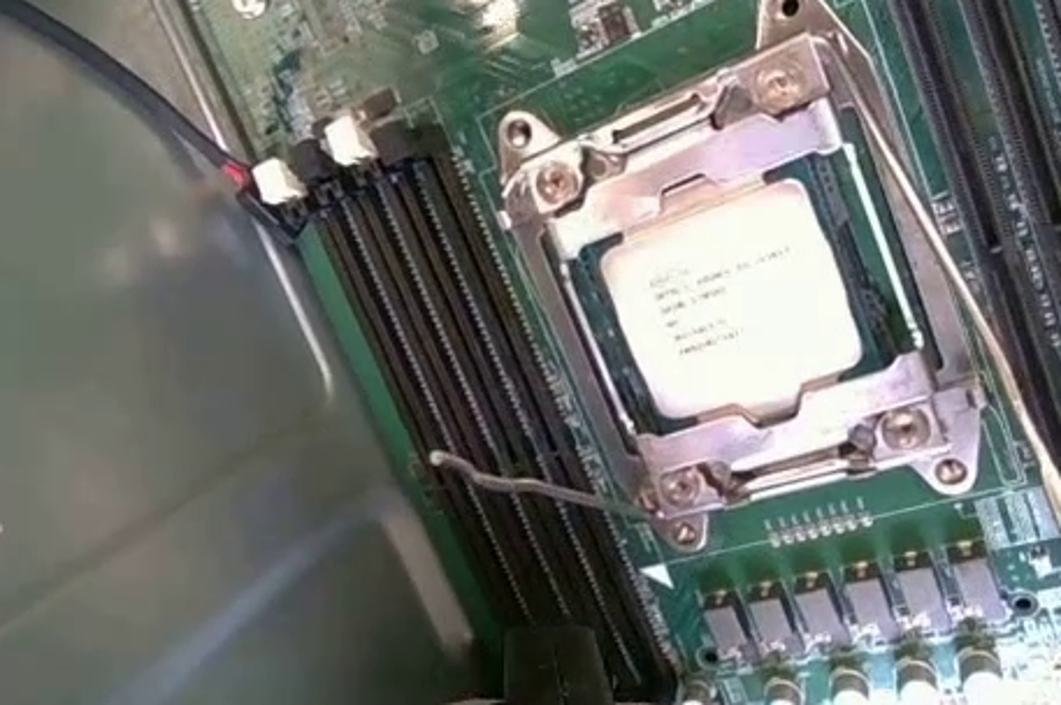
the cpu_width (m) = 0.042
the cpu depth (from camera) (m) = 0.179
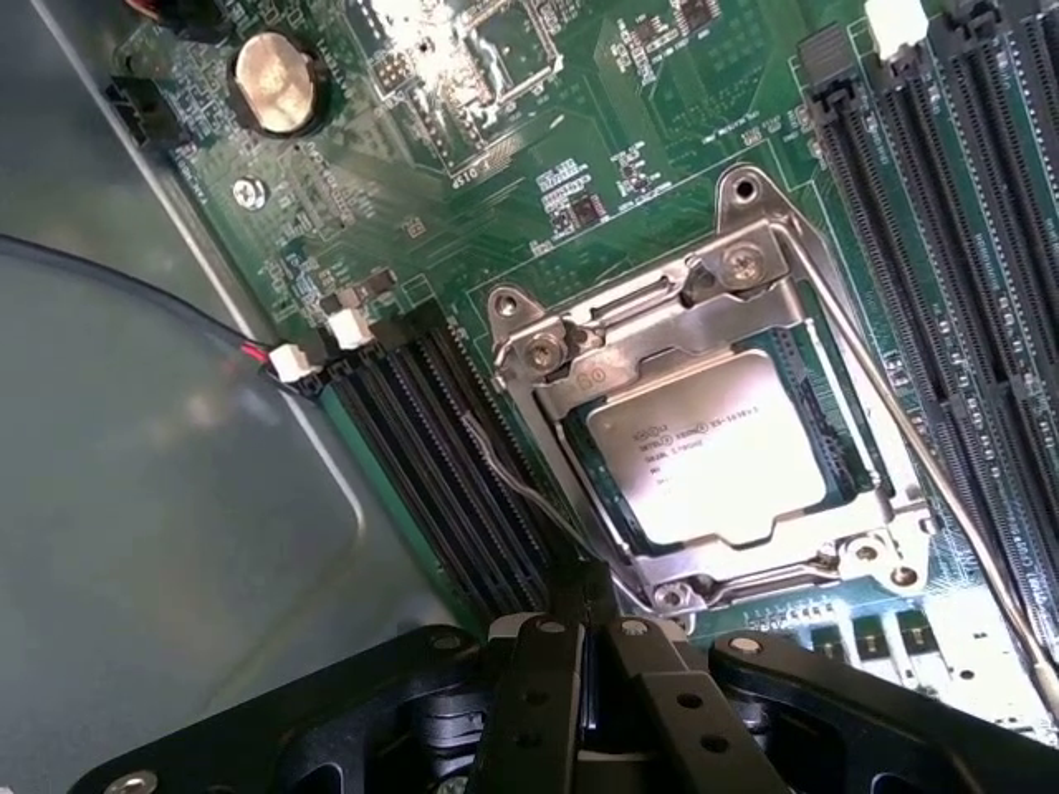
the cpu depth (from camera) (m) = 0.142
